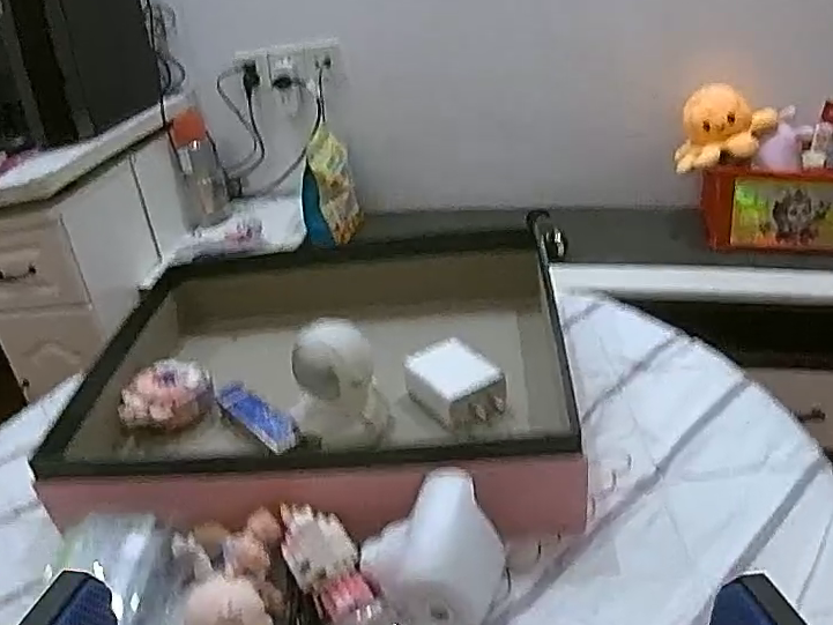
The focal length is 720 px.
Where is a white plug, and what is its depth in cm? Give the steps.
Pixel: (454, 382)
Edge pixels: (415, 352), (497, 419)
Span in the image = sqrt((497 - 415)^2 + (419 - 352)^2) = 106 px
True span: about 6.2 cm
Distance from the camera = focal length * true span / span in the image = 720 * 6.2 / 106 = 42.1 cm
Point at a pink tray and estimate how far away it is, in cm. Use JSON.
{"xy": [307, 484], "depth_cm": 32.0}
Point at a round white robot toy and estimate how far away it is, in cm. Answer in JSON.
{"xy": [336, 380], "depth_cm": 36.2}
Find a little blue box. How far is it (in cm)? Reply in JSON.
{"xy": [258, 415], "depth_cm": 40.5}
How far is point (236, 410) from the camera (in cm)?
41.2
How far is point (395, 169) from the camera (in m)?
1.497
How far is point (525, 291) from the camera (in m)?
0.505
